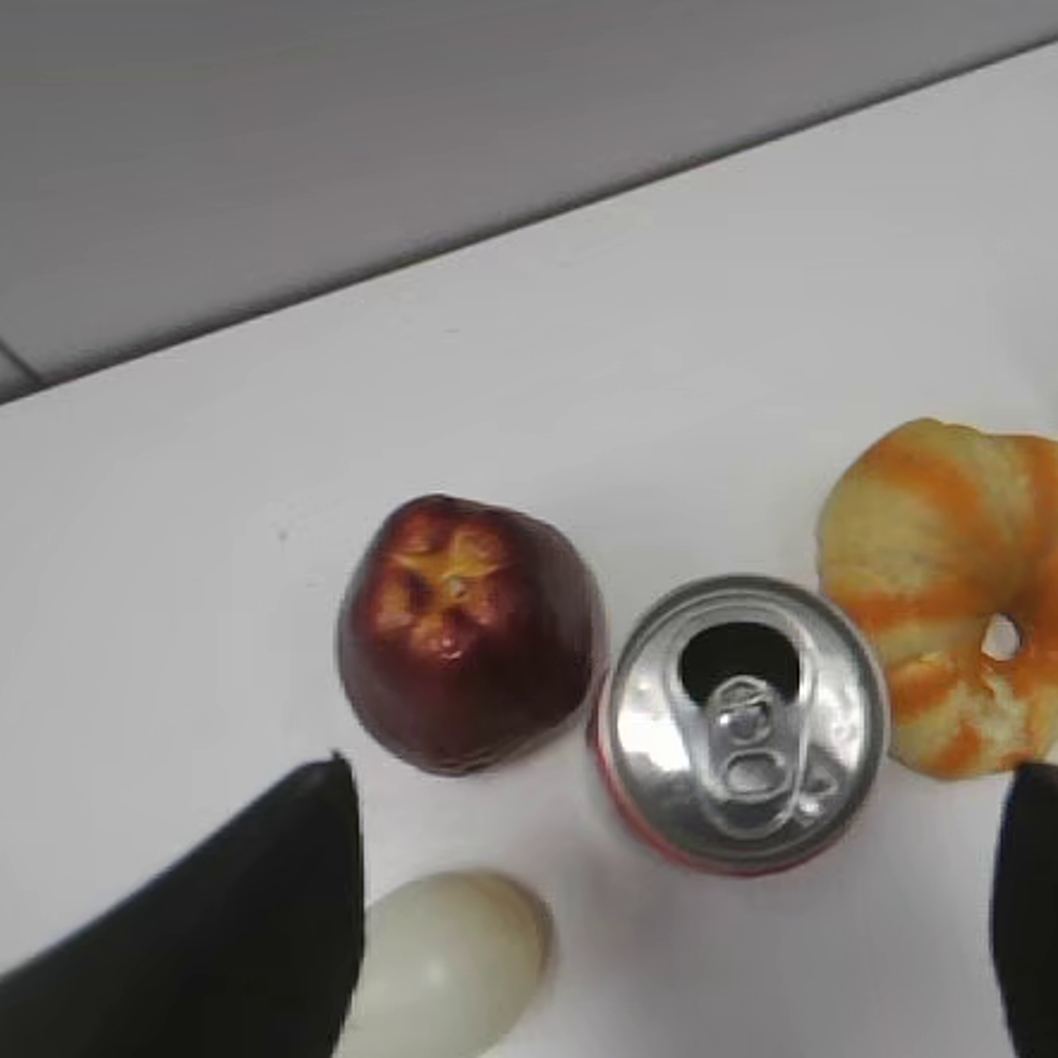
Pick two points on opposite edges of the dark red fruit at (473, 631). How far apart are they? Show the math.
True size: about 7.3 cm
Edge pixels: (427, 771), (513, 513)
Apparent size = sqrt((513 - 427)^2 + (771 - 513)^2) = 272 px
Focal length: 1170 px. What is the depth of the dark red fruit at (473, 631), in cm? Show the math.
Depth = focal length * true size / apparent size = 1170 * 7.3 / 272 = 31.4 cm
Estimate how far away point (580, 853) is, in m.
0.345
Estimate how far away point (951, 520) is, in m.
0.329
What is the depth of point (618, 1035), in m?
0.331
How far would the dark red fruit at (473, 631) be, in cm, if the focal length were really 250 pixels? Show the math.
Depth = focal length * true size / apparent size = 250 * 7.3 / 272 = 6.7 cm
